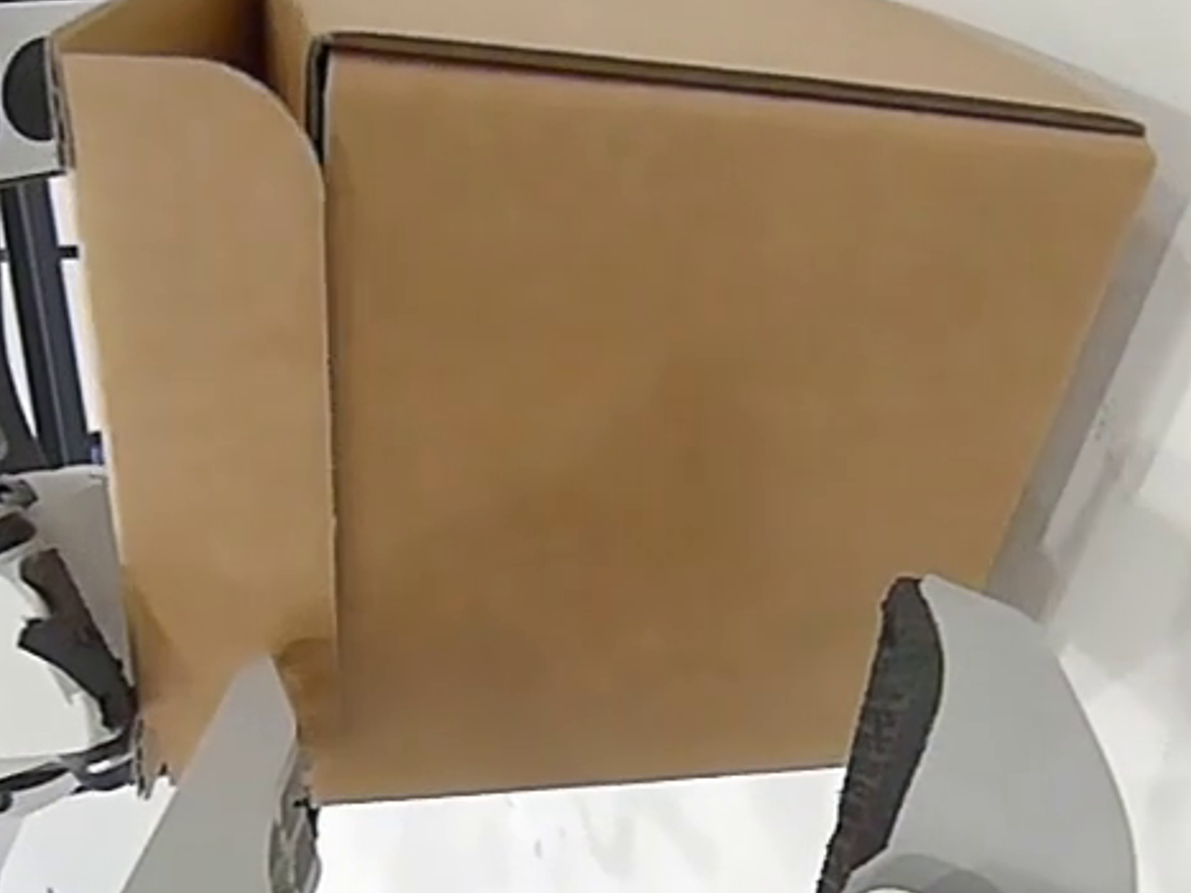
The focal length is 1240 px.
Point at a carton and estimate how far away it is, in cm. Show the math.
Location: (710, 414)
Edge pixels: (90, 333), (1051, 442)
Apparent size = √((1051 - 90)² + (442 - 333)²) = 967 px
Actual size ≈ 10.0 cm
Distance from the camera = focal length × actual size / apparent size = 1240 × 10.0 / 967 = 12.8 cm
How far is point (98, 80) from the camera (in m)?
0.094
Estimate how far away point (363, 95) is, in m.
0.099
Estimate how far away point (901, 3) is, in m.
0.157
